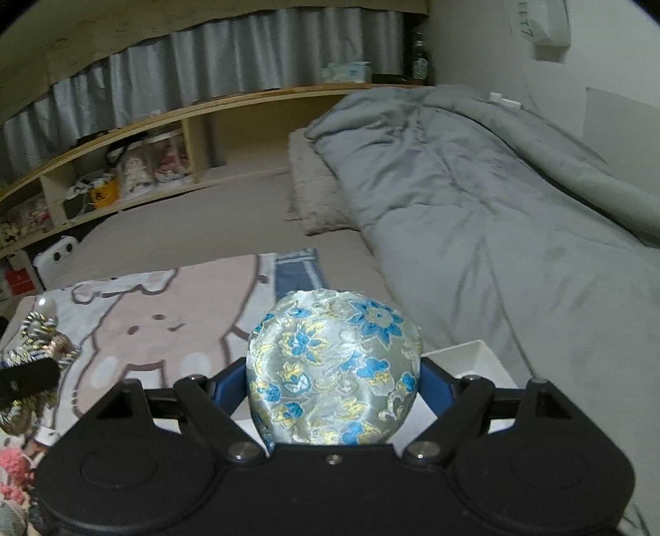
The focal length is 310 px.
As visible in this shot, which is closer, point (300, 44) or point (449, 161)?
point (449, 161)

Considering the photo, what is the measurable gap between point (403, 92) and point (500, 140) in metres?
0.350

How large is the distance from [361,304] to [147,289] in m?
0.546

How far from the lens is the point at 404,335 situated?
13.0 centimetres

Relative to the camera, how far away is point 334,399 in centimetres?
10.8

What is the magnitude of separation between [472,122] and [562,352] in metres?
0.590

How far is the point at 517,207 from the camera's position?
0.400 m

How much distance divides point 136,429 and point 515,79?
3.688 ft

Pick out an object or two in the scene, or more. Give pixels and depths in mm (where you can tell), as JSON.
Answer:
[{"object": "white tray", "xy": [474, 357], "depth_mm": 323}, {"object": "pink knitted doll", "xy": [15, 465]}, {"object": "fluffy pillow", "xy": [317, 202], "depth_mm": 712}, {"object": "grey duvet", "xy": [495, 215], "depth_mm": 413}]

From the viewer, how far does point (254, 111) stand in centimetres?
108.8

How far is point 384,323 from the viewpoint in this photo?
131 mm

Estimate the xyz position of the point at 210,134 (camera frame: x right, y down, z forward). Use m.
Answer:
(-0.543, -0.646, 1.111)

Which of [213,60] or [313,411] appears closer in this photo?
[313,411]

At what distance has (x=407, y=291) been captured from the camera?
438 millimetres

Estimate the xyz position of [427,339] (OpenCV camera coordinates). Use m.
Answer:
(0.120, 0.071, 0.394)

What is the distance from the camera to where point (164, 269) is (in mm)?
599

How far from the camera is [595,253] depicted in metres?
0.278

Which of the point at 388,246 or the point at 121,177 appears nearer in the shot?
the point at 388,246
